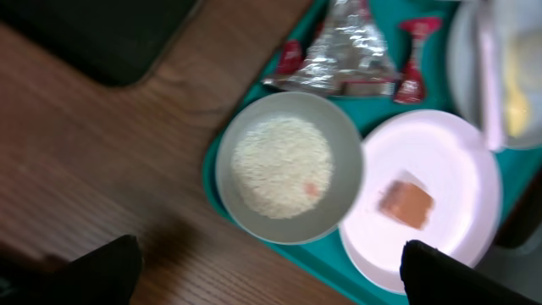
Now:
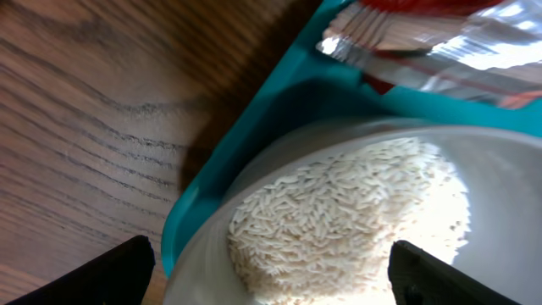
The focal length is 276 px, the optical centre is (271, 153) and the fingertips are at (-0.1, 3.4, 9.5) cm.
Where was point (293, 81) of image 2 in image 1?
[256, 96]
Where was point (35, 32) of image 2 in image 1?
[162, 85]
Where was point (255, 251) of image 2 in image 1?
[243, 172]
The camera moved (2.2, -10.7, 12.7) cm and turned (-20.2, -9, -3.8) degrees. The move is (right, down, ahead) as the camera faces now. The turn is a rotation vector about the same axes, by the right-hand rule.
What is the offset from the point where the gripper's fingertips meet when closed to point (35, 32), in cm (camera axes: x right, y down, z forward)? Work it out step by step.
Same point in image 1: (162, 85)
Lens distortion: small
Corrected for the turn = (162, 85) rotated by (20.2, 9, 3.8) degrees = (205, -33)
Shift in x = 205 − 35 = 170 px
Pixels from centre = 205 − 271 = -66 px
Depth = (focal length × move right − pixels from centre × move ahead) / shift = (276 × 2.2 − (-66) × 12.7) / 170 = (607.2 − (-838.2)) / 170 = 1445.4 / 170 = 8.5 cm
Right of the camera = (x − centre x) × depth / focal length = (35 − 271) × 8.5 / 276 = -7.3 cm
Down from the camera = (y − centre y) × depth / focal length = (32 − 153) × 8.5 / 276 = -3.7 cm
Offset = (right, down, depth) − fingertips = (-7.3, -3.7, 8.5) − (-0.1, 3.4, 9.5) = (-7.2, -7.1, -1.0) cm
Between the fingers? no
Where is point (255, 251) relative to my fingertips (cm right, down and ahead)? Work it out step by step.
Same point in image 1: (243, 172)
Lens distortion: small
Corrected for the turn = (243, 172) rotated by (20.2, 9, 3.8) degrees = (289, 72)
Shift in y = 72 − 251 = -179 px
Pixels from centre = 72 − 153 = -81 px
Depth = (focal length × move down − pixels from centre × move ahead) / shift = (276 × (-10.7) − (-81) × 12.7) / (-179) = (-2953.2 − (-1028.7)) / (-179) = -1924.5 / (-179) = 10.8 cm
Right of the camera = (x − centre x) × depth / focal length = (255 − 271) × 10.8 / 276 = -0.6 cm
Down from the camera = (y − centre y) × depth / focal length = (251 − 153) × 10.8 / 276 = 3.8 cm
Offset = (right, down, depth) − fingertips = (-0.6, 3.8, 10.8) − (-0.1, 3.4, 9.5) = (-0.5, 0.4, 1.3) cm
Between the fingers? maybe
